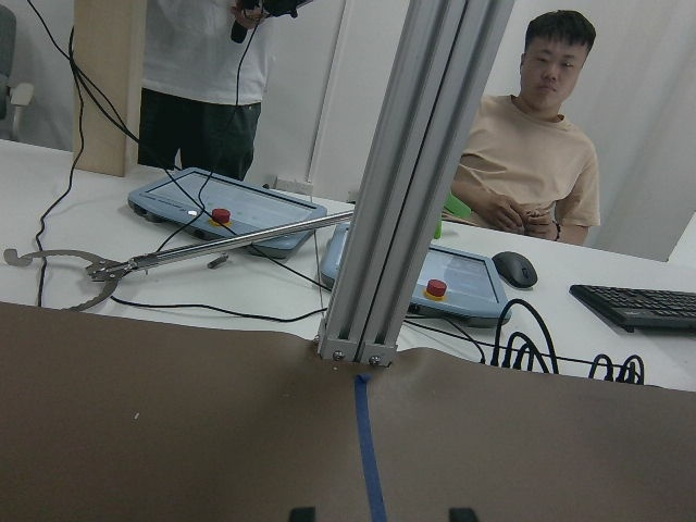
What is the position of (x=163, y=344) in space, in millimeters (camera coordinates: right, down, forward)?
(-151, 66, 413)

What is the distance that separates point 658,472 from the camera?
16.27 inches

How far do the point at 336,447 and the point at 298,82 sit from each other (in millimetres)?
2047

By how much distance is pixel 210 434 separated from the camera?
1.124 ft

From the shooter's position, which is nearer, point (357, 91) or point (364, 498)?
point (364, 498)

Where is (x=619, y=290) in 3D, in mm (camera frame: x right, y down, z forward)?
(533, 55, 992)

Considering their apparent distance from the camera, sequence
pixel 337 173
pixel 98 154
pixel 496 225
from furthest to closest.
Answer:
pixel 337 173
pixel 496 225
pixel 98 154

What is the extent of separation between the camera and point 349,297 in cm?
41.2

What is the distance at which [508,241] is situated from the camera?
3.814 feet

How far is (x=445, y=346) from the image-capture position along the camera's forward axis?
2.327ft

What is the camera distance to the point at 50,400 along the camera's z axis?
33.7 centimetres

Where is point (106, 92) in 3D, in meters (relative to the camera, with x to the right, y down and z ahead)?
(-0.433, -0.305, 0.902)

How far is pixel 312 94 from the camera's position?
7.248 ft

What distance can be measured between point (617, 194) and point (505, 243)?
1.417 m

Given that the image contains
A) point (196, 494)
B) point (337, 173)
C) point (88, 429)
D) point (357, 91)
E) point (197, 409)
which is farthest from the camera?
point (337, 173)

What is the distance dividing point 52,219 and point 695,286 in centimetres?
135.4

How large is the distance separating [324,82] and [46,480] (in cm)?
211.4

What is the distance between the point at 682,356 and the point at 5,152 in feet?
4.171

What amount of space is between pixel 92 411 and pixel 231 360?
0.109 meters

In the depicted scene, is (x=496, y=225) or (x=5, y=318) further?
(x=496, y=225)

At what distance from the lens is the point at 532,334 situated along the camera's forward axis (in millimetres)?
798

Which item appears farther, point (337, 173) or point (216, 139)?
point (337, 173)

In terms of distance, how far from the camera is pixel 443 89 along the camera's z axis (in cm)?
34.2
